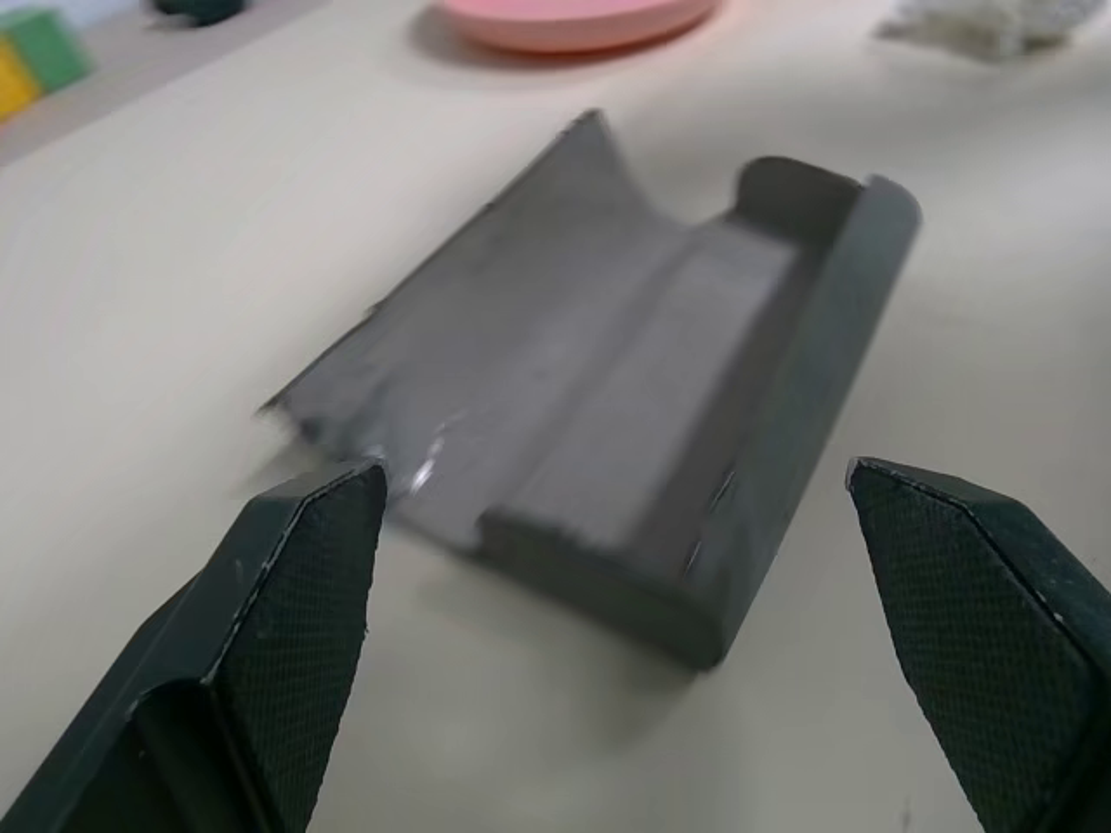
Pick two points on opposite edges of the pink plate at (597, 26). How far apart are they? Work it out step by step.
Actual size ≈ 12.7 cm
Endpoints: (457, 26), (690, 26)
Size in pixels = 690 − 457 = 233 px
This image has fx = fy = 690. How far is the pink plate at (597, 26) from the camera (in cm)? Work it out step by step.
Depth = focal length × actual size / size in pixels = 690 × 12.7 / 233 = 37.6 cm
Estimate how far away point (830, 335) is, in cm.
16.4
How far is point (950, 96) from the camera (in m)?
0.283
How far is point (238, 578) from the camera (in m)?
0.064
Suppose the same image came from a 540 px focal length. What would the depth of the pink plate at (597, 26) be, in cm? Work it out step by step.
Depth = focal length × actual size / size in pixels = 540 × 12.7 / 233 = 29.4 cm
